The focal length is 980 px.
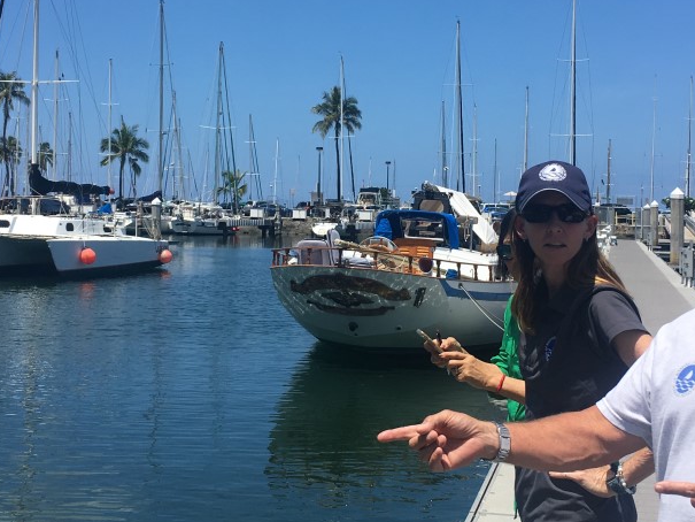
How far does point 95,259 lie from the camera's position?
125 ft

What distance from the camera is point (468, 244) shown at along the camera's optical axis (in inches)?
836

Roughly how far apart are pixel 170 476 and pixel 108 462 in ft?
3.23

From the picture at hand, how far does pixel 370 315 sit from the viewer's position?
53.8 ft

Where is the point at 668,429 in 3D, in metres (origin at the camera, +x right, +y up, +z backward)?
(0.69, -0.36, -2.12)

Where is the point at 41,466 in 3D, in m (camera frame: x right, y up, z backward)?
(-3.41, -2.29, -10.96)

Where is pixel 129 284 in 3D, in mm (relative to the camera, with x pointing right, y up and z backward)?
(-7932, -854, -35631)

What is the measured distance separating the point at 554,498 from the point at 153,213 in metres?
64.1

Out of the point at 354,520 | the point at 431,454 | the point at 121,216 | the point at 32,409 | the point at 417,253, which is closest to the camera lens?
the point at 431,454

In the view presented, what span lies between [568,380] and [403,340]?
1369 centimetres

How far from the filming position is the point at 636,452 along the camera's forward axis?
2669mm

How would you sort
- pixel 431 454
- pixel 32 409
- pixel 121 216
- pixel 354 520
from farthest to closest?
pixel 121 216 → pixel 32 409 → pixel 354 520 → pixel 431 454

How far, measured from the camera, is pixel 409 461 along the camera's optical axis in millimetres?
11318

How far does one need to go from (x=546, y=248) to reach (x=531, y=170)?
0.33 meters

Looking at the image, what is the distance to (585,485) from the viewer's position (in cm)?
281

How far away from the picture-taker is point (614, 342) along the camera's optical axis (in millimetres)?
2976

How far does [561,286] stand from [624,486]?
0.78m

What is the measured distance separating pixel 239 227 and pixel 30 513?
7013cm

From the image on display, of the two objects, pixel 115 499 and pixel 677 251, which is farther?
pixel 677 251

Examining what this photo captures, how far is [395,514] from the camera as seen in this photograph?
31.2ft

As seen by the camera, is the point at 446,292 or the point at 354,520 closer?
the point at 354,520

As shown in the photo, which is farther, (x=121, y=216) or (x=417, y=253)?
(x=121, y=216)

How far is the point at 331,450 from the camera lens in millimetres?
12180
